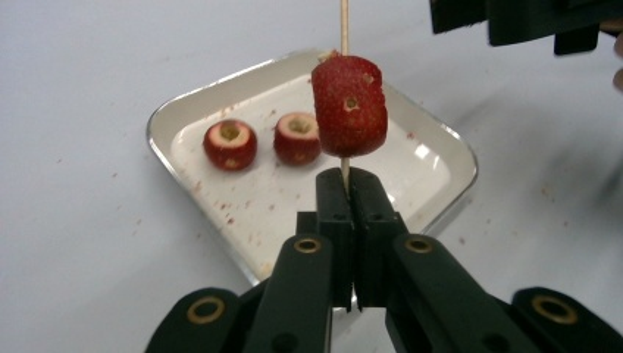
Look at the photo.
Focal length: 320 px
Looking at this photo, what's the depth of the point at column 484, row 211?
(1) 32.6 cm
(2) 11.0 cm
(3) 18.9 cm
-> (3)
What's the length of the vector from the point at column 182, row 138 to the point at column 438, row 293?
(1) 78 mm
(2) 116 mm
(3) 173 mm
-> (3)
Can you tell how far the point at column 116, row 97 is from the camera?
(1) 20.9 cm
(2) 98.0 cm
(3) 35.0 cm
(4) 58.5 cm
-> (1)
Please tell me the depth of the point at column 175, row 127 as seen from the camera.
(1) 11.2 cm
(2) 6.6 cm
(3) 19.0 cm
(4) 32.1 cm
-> (3)
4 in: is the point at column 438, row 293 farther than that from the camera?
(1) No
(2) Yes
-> (1)
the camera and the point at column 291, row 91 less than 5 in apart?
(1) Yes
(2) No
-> (2)
